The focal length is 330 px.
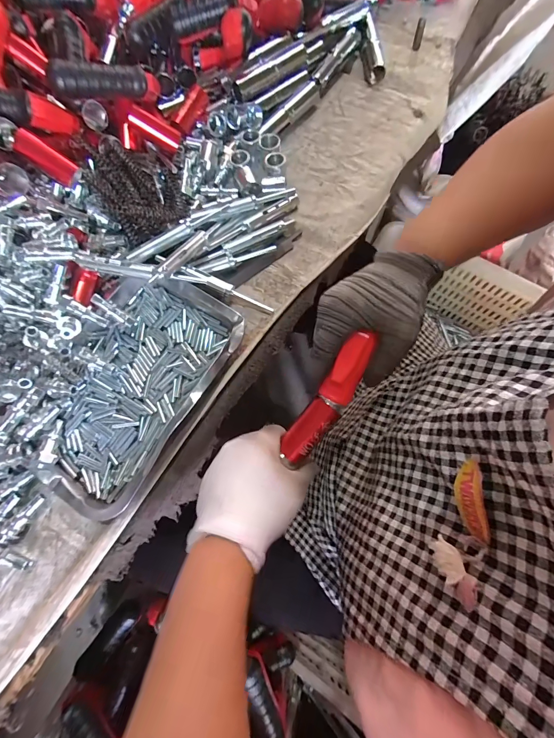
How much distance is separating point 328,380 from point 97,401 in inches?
10.37

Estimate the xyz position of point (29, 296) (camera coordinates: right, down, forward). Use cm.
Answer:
(-27.4, -8.1, 36.1)

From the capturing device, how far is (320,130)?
1.639ft

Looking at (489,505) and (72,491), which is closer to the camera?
(489,505)

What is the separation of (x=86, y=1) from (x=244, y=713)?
81.1 cm

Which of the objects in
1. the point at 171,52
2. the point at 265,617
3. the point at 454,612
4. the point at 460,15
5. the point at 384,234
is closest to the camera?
the point at 454,612

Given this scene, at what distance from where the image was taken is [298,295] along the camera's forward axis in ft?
1.328

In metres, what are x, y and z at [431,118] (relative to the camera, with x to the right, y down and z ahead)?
(0.242, -0.392, 0.509)

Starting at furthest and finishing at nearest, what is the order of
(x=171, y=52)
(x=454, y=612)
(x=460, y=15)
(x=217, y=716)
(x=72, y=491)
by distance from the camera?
(x=460, y=15) → (x=171, y=52) → (x=72, y=491) → (x=217, y=716) → (x=454, y=612)

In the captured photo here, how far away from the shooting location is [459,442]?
0.628 feet

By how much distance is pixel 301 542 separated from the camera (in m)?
0.425

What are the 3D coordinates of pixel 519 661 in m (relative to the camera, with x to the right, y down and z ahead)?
(0.098, 0.119, 0.132)

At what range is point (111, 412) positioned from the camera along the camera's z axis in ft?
1.190

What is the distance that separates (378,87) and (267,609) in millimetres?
804

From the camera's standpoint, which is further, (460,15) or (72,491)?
(460,15)

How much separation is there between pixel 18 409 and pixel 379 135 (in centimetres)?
59.3

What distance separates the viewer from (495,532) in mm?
167

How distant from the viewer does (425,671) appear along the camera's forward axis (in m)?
0.160

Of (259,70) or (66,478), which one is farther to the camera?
(259,70)

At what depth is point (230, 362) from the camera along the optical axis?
1.242ft

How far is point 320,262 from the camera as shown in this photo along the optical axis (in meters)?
0.424

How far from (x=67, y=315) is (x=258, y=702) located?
50.4 cm

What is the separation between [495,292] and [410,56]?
20.81 inches
